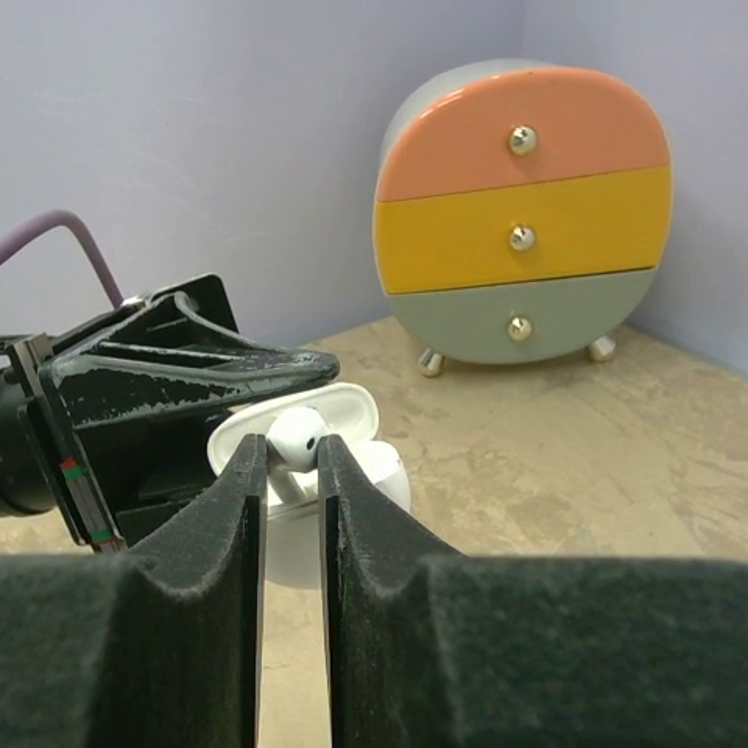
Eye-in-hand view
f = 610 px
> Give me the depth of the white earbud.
approximately 0.142 m
